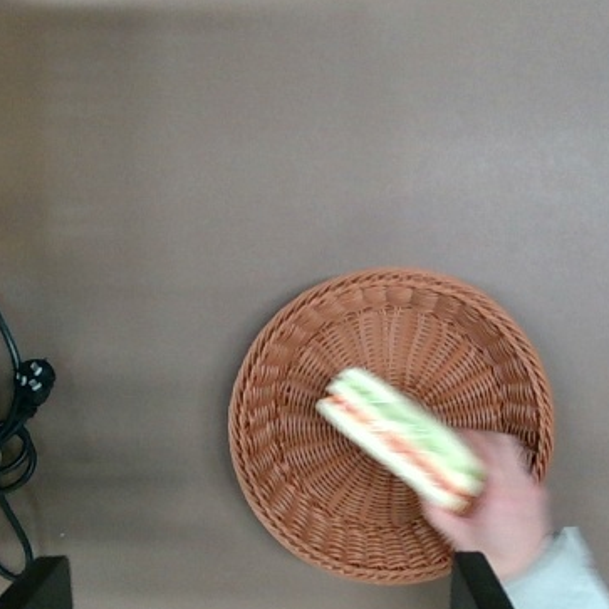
In the real world, the longest dimension of the sandwich seen at (369, 413) is about 15.6 centimetres.
As the crow flies, the sandwich seen at (369, 413) to the reddish-brown wicker basket seen at (426, 331) is 11.0 centimetres.
The sandwich seen at (369, 413) is roughly 5.9 centimetres across.
Measured from the camera, the reddish-brown wicker basket seen at (426, 331) is 61.7 centimetres away.
